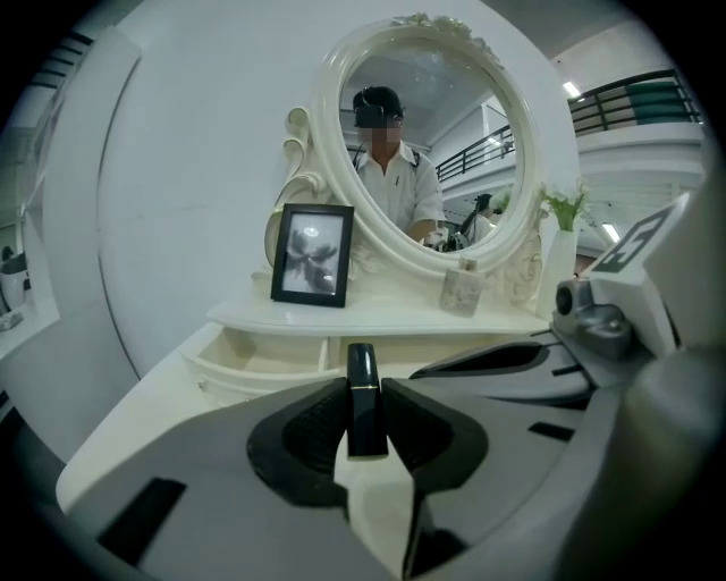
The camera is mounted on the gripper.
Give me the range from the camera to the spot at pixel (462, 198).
Close to 363.3 cm.
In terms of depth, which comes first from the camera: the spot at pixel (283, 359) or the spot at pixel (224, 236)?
The spot at pixel (283, 359) is nearer the lens.
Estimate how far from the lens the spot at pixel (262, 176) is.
Its depth is about 27.3 cm.
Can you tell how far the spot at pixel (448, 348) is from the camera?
The spot at pixel (448, 348) sits about 33.2 cm away.
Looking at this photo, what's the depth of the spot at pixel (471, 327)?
Approximately 23.7 cm.
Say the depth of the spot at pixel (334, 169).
Around 24.1 cm.
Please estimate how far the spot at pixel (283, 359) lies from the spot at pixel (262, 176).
About 34.1 cm.
